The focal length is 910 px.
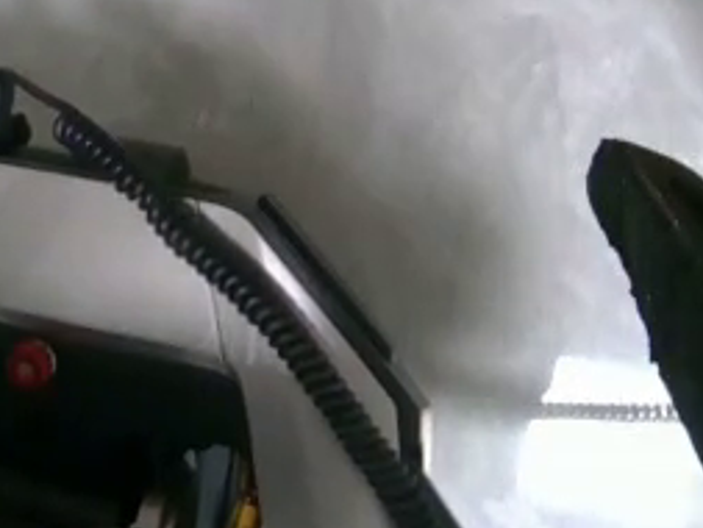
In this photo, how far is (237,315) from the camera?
0.491 metres

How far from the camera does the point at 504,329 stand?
0.749 m

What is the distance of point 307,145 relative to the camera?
2.369ft

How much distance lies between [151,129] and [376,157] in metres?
0.183

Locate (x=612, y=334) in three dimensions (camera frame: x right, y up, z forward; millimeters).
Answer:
(193, -52, 746)

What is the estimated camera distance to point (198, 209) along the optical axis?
48.4cm

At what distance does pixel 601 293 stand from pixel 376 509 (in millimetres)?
311

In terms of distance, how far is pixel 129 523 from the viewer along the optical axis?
1.699 feet

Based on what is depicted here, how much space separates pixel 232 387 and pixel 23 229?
14.9 cm

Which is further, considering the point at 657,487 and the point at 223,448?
the point at 657,487

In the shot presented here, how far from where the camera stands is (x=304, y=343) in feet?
1.614

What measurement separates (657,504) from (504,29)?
38.5 cm

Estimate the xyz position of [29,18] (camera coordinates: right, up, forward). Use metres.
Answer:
(-0.269, 0.206, 0.717)

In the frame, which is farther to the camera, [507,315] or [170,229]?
[507,315]

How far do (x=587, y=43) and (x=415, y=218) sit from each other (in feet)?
0.589

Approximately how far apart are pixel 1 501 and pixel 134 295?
142mm

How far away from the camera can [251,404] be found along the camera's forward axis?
499 millimetres

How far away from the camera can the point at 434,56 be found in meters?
0.702

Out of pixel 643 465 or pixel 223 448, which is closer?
pixel 223 448

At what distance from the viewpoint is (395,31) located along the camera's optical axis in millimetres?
699

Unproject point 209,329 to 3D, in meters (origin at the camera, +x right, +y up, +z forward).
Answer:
(-0.078, -0.035, 0.496)
